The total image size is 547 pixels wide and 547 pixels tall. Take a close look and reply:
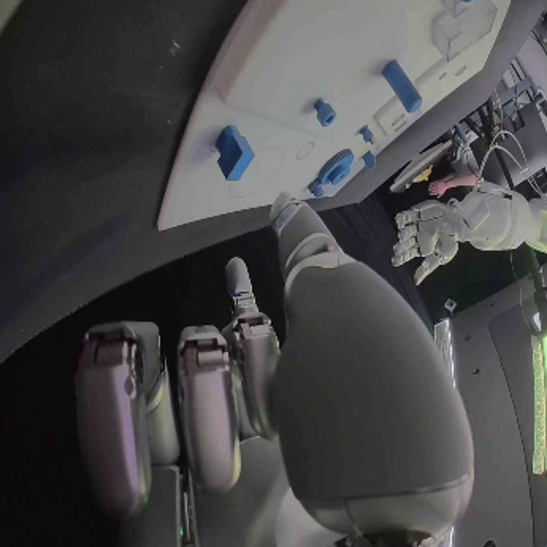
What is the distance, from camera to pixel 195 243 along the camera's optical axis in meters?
0.264

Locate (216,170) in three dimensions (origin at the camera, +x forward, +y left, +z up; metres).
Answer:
(0.170, 0.048, 0.069)

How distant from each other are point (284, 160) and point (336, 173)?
0.107m

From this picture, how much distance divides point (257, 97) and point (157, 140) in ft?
0.212

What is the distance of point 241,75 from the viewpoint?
0.095 meters

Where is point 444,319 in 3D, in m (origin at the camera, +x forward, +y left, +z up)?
(2.129, -2.166, -0.415)

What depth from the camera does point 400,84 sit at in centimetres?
12.7

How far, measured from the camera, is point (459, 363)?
1.552m

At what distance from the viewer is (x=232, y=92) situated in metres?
0.102

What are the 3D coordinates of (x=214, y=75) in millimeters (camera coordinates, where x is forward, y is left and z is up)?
(99, 34, 87)

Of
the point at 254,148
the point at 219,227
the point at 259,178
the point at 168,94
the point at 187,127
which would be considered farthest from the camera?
the point at 219,227

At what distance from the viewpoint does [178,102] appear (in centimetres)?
10.6

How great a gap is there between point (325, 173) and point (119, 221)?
0.249 m

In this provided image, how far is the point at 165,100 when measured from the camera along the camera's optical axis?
0.100 m

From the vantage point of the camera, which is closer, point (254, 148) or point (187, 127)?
point (187, 127)

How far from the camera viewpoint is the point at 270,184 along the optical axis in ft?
0.809

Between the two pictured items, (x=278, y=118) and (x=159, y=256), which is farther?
(x=159, y=256)

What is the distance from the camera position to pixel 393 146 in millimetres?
397

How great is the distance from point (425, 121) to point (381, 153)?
0.385ft

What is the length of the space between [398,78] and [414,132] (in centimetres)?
35.2

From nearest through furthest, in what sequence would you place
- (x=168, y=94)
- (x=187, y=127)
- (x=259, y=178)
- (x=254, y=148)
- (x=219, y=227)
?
(x=168, y=94)
(x=187, y=127)
(x=254, y=148)
(x=259, y=178)
(x=219, y=227)

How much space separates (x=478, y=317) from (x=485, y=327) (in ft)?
0.738
